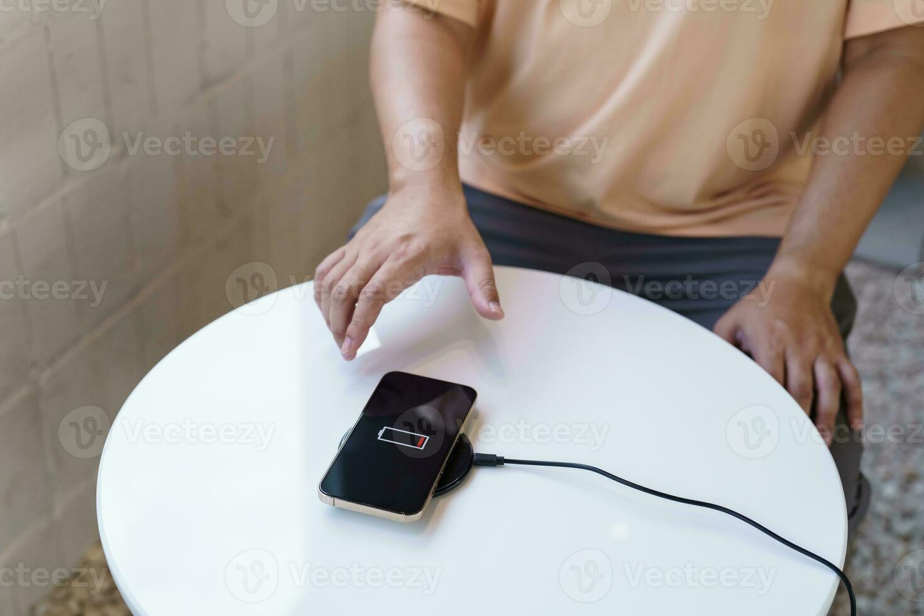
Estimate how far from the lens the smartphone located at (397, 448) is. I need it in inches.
39.7 inches

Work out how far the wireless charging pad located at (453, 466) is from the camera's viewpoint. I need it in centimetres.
101.2 centimetres

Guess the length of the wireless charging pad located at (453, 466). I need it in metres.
0.104 metres

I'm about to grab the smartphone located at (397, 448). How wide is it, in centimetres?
7.8 centimetres

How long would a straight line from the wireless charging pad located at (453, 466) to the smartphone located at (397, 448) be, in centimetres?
4.6 centimetres

